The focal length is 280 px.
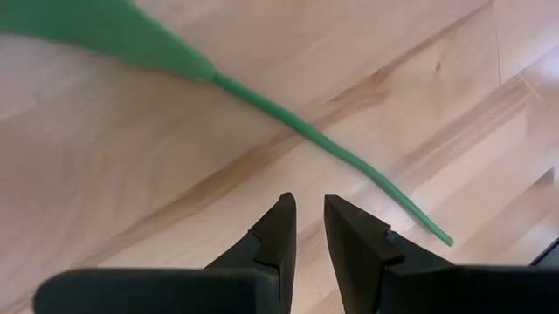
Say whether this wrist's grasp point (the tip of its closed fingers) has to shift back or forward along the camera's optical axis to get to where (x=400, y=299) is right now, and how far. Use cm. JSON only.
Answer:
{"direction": "back", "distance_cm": 5.9}

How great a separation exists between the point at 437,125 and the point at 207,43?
0.123 metres

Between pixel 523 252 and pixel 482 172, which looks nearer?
pixel 482 172

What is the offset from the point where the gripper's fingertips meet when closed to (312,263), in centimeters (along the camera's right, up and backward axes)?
(0.5, -3.4, -3.4)

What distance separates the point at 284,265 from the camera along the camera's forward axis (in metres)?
0.066

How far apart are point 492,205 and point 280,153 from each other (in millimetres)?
179

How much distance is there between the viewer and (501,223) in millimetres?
219

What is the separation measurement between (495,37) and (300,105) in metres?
0.119

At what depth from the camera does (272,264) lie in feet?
0.190

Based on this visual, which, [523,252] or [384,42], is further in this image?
[523,252]

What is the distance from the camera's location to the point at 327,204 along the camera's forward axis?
98 mm

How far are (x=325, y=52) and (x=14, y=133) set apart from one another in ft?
0.340

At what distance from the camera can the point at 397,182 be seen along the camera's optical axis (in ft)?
0.494

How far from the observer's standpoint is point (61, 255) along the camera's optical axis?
0.094 meters

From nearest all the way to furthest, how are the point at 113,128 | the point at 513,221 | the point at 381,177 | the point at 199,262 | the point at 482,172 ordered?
the point at 113,128, the point at 199,262, the point at 381,177, the point at 482,172, the point at 513,221

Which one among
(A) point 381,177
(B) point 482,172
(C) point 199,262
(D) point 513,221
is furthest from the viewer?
(D) point 513,221

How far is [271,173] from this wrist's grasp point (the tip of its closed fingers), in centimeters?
2.1

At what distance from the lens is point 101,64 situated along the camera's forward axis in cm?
8.3

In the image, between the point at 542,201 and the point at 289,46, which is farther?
the point at 542,201

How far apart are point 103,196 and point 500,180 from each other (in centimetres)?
23.5

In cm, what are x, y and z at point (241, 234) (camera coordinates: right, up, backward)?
(-1.7, -3.2, -12.1)

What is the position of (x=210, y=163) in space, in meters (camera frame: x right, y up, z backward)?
(-0.026, -0.001, -0.106)

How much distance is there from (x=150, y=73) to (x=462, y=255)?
23.4 centimetres

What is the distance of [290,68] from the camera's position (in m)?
0.107

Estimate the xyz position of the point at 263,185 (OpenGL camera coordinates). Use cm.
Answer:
(-0.8, -1.0, -11.7)

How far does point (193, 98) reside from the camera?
3.78 inches

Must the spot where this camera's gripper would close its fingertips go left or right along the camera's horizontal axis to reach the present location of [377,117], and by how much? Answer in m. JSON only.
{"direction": "right", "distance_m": 0.034}
